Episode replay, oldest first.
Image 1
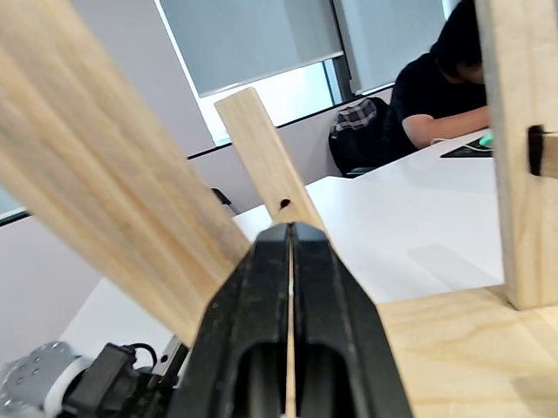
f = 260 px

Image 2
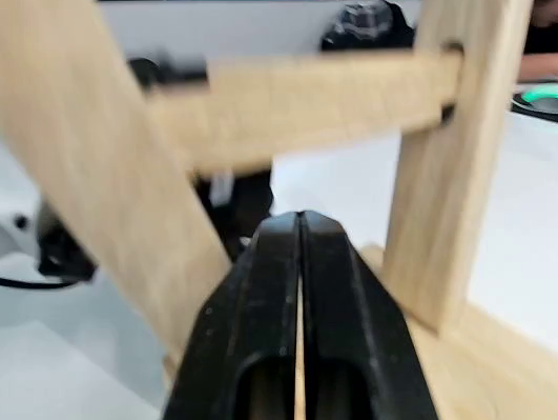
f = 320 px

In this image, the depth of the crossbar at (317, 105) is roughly 0.105 m.
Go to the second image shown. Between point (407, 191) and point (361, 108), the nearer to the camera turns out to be point (361, 108).
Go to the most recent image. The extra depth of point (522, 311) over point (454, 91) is 0.047 m.
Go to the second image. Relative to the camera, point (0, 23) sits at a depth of 0.069 m.
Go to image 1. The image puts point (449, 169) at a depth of 0.575 m.
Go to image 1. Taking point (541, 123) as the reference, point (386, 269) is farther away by 0.184 m.
